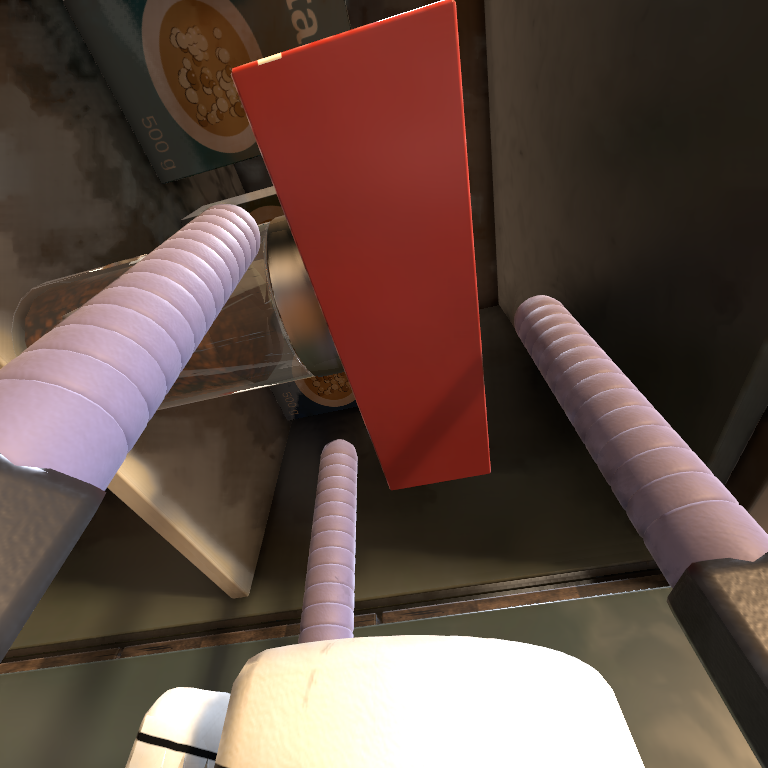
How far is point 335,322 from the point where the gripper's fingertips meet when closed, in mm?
17

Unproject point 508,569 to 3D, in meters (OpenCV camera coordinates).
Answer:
(0.094, 0.141, 0.277)

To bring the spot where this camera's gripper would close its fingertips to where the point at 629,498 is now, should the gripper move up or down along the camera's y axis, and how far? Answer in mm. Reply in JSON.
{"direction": "down", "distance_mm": 38}

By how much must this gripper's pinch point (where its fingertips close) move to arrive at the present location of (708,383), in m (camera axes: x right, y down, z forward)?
(0.169, 0.015, 0.046)

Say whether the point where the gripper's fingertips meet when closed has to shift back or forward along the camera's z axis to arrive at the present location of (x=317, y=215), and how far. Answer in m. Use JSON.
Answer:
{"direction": "back", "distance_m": 0.031}

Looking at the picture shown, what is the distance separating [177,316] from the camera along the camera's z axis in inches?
2.41

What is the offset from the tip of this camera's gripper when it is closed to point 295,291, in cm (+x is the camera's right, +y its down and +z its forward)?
(-3.3, -2.3, 1.1)

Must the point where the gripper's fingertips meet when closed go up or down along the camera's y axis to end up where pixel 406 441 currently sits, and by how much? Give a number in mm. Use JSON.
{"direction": "down", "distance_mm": 43}

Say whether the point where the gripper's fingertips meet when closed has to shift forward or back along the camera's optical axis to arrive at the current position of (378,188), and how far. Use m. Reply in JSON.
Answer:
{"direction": "back", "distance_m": 0.035}

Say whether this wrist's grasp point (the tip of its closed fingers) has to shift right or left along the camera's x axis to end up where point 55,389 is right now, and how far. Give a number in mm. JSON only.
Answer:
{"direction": "left", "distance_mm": 33}

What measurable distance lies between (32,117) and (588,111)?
33.2 cm

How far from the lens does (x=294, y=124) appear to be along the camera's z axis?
3.73 inches

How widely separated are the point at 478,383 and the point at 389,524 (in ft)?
0.72

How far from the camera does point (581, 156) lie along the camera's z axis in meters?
0.26

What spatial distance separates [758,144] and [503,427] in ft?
0.94

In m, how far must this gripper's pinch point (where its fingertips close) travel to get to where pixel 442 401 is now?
0.04

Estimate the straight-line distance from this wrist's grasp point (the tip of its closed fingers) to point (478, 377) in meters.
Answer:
0.05

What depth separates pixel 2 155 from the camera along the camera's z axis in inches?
7.10

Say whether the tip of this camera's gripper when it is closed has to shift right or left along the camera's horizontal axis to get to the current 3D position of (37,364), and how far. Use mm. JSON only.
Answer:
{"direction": "left", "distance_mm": 36}

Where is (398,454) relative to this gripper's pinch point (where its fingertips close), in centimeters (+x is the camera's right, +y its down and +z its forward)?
(1.1, 5.0, 4.0)
